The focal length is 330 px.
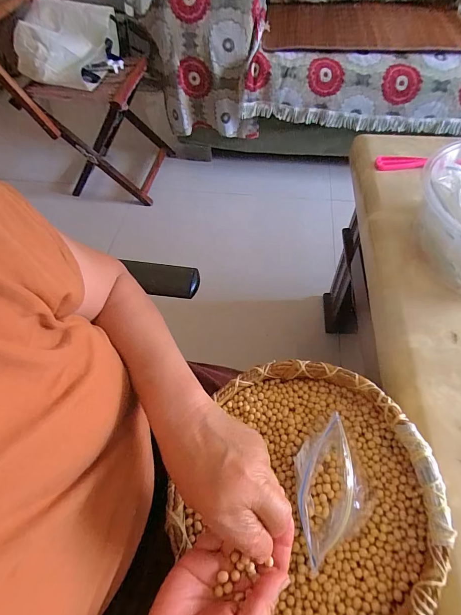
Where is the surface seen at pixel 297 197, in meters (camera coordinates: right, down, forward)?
(0.276, -0.443, 1.299)

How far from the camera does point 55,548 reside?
0.752 feet

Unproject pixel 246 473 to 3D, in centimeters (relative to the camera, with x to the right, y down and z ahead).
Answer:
(1.2, 11.5, 22.5)

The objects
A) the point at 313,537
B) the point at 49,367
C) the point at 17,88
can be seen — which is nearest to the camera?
the point at 49,367

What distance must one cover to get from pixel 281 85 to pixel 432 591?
122.5 cm

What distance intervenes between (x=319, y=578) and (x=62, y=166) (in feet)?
4.284

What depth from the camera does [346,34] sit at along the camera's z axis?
127.5cm

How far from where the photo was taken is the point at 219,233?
1.370m

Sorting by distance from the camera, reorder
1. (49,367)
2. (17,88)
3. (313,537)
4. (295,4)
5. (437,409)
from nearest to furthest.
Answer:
(49,367) → (313,537) → (437,409) → (17,88) → (295,4)

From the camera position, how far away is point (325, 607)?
26.3 cm

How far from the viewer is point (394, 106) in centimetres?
101.1

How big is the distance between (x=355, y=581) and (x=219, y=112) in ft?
4.249

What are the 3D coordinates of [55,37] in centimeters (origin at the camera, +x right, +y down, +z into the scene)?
(-48.3, -75.4, 94.7)

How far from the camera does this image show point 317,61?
99.8cm

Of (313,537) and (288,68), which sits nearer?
(313,537)

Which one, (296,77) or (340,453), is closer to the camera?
(340,453)

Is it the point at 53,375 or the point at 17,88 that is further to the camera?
the point at 17,88

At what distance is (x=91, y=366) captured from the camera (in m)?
0.272

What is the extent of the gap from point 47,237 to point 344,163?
4.186ft

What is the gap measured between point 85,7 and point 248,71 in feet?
1.599

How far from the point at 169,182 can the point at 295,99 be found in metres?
0.590

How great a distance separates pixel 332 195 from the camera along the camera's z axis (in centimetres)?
131.9

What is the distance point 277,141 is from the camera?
123.2cm
